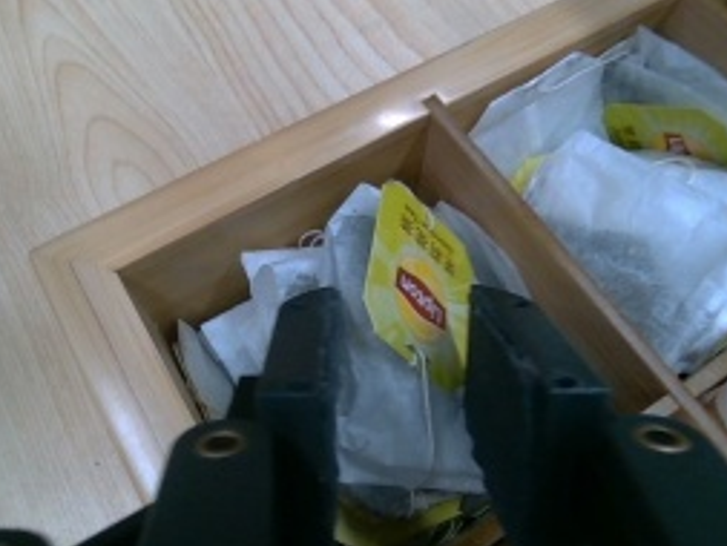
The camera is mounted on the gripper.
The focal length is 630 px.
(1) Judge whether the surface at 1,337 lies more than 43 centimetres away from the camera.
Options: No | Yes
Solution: No
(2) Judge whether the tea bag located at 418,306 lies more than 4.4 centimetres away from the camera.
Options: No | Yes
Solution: Yes
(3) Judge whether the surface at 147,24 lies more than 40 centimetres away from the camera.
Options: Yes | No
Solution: No
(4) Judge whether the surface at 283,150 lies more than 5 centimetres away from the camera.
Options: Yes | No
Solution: Yes
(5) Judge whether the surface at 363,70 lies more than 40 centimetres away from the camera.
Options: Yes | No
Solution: No
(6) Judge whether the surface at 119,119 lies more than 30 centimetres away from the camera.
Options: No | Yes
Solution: No
